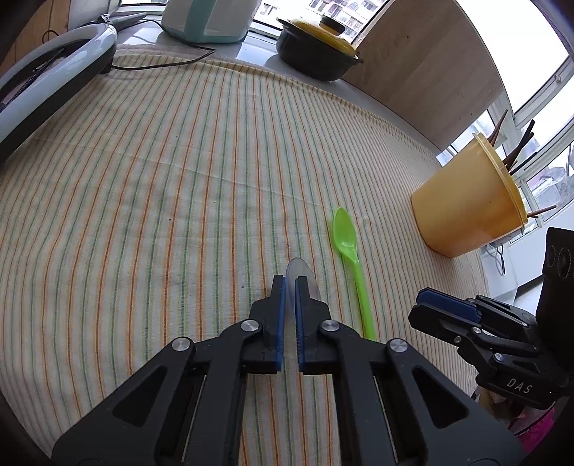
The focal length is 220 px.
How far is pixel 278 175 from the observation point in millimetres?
173

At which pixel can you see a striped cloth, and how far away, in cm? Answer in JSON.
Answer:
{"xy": [161, 179], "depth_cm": 12.3}

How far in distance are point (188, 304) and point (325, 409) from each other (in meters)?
0.106

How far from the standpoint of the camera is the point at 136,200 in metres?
0.109

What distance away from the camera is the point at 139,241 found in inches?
4.00

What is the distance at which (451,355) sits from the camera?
182 millimetres

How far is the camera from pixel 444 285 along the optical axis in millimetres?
231

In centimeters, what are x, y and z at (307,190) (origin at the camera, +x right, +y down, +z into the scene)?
(1.6, -3.0, 18.0)

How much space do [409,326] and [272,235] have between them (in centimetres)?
15.2

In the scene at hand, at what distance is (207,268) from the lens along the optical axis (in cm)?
11.5

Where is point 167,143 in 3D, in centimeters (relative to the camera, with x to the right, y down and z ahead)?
(-8.8, -6.1, 13.6)

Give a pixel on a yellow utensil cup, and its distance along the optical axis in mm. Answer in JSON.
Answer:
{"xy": [466, 204], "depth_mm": 186}

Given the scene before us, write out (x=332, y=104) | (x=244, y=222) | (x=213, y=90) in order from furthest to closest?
(x=332, y=104)
(x=213, y=90)
(x=244, y=222)

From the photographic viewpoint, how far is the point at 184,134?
147 millimetres

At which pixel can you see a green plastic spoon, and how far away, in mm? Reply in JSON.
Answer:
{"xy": [350, 256], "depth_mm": 164}

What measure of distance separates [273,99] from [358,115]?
171 mm

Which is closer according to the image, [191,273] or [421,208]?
[191,273]

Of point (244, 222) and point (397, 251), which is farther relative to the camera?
point (397, 251)

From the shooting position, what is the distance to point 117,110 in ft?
0.404

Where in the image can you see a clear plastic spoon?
(304,271)

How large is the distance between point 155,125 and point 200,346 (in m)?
0.158
